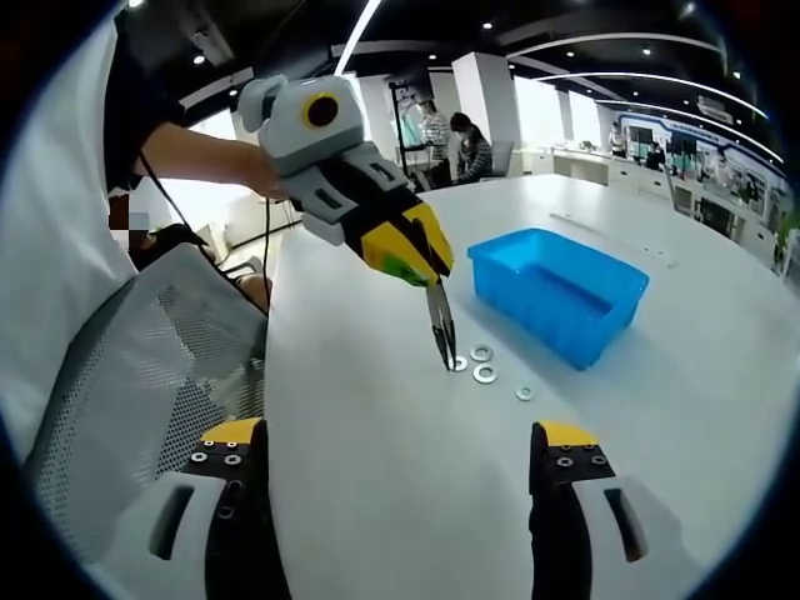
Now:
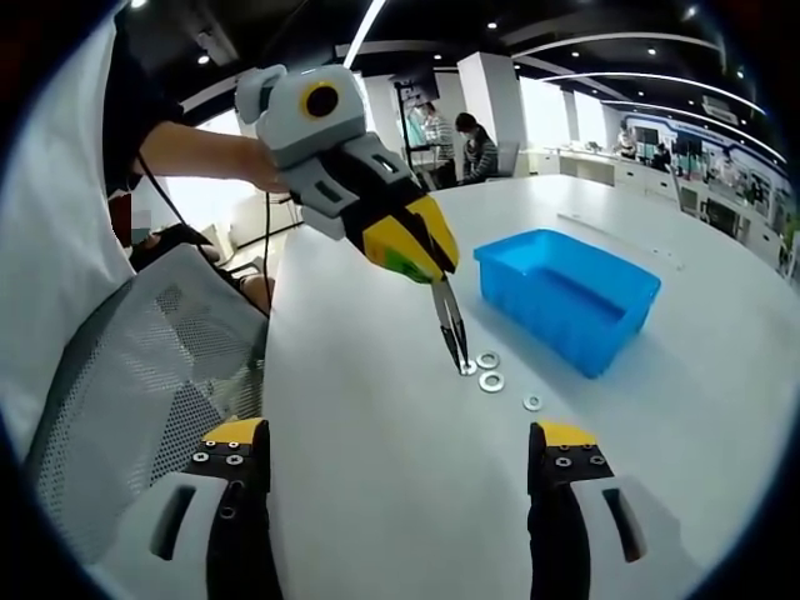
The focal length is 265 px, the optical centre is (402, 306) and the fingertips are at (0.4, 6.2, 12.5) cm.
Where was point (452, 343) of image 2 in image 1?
[442, 343]
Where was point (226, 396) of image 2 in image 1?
[227, 393]
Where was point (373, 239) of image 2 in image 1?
[371, 244]
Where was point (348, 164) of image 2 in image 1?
[346, 172]
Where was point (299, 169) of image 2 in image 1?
[299, 176]
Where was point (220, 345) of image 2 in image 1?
[220, 343]
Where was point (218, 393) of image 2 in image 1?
[218, 389]
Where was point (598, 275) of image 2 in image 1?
[588, 272]
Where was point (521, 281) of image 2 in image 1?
[514, 279]
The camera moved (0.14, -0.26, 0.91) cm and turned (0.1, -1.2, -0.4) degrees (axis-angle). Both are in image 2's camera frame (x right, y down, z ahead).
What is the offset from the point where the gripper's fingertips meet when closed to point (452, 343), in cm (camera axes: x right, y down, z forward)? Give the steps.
In image 1: (442, 343)
Lens distortion: small
Without the rotation = (442, 343) rotated by (-0.1, 1.2, 0.4) degrees = (447, 344)
Shift in x = 447 - 452 = -5 px, too small to triangulate
Depth ~ 16.9 cm
Right of the camera ~ 3.3 cm
Down from the camera ~ 2.5 cm
From the fingertips = (right, down, depth) - fingertips = (3.3, 2.5, 16.9) - (0.4, 6.2, 12.5) = (2.9, -3.7, 4.4) cm
Is that point where the fingertips would close? no
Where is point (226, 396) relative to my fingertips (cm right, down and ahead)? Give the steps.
In image 1: (227, 393)
Lens distortion: too large to triangulate
Depth ~ 20.4 cm
Right of the camera ~ -17.0 cm
Down from the camera ~ 8.8 cm
From the fingertips = (right, down, depth) - fingertips = (-17.0, 8.8, 20.4) - (0.4, 6.2, 12.5) = (-17.4, 2.6, 7.9) cm
Is that point where the fingertips would close? no
